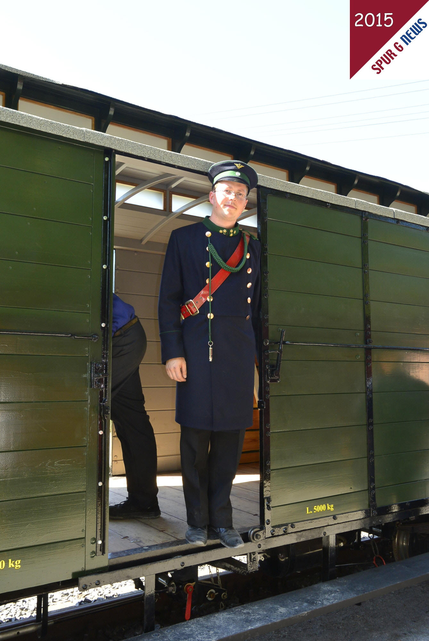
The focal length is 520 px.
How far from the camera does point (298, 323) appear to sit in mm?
3178

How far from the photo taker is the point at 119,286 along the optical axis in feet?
15.7

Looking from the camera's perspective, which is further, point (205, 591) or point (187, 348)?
point (205, 591)

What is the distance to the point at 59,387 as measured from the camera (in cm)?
229

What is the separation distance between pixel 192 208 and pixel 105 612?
298 cm

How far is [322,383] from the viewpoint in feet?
10.7

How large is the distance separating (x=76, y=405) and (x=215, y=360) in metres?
0.74

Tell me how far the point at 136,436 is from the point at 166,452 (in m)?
1.73

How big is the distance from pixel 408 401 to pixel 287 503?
131 centimetres

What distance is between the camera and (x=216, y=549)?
8.98 ft

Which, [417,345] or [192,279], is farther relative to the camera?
[417,345]

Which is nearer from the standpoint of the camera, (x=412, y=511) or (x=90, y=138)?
(x=90, y=138)

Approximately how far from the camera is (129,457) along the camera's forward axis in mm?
3240

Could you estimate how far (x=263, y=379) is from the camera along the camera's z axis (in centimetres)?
296

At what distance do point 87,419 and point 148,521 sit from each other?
3.53 ft

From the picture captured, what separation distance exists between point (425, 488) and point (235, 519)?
1.51m

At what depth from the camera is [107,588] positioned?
12.7 feet

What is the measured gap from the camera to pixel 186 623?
97.0 inches

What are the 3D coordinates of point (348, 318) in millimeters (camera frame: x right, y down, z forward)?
(889, -16, 3459)

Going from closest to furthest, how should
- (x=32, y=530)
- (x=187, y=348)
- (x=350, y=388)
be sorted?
(x=32, y=530), (x=187, y=348), (x=350, y=388)

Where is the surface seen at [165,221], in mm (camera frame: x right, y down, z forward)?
(-409, -817, 4309)

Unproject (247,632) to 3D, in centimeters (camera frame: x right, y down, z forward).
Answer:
(16, 145, 242)

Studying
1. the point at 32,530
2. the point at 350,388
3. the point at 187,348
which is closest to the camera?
the point at 32,530
